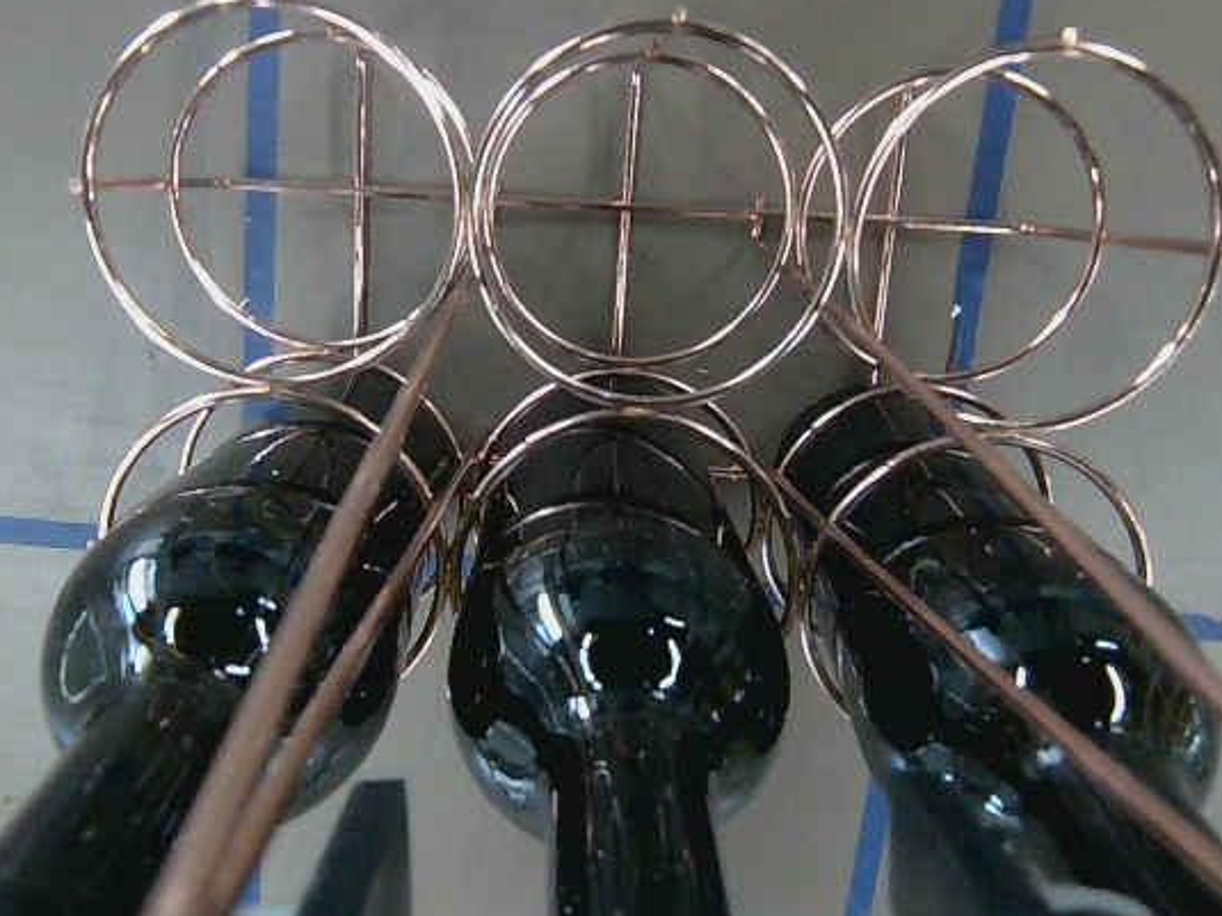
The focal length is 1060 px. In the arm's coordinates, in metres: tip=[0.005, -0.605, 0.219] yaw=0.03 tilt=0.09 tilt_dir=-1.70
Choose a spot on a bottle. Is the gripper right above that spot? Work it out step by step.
Bottle: at (620, 681)
Going straight down, the gripper lands at: (647, 820)
Error right in the image ≈ -0.003 m
Error up in the image ≈ 0.009 m
Image right, in the arm's axes = (cos(yaw), sin(yaw)) = (cos(0.03), sin(0.03)) = (1.000, 0.030)
Image up, in the arm's axes = (-sin(yaw), cos(yaw)) = (-0.030, 1.000)
Move = error right × image right + error up × image up = -0.003 × (1.000, 0.030) + 0.009 × (-0.030, 1.000) = (-0.003, 0.009) m
New position = tip + move = (0.005, -0.605) + (-0.003, 0.009) = (0.002, -0.596) m
Length of the move = √((-0.003)² + 0.009²) = 0.009 m
Lined up (within 0.02 m)? 0.009 < 0.02, so yes
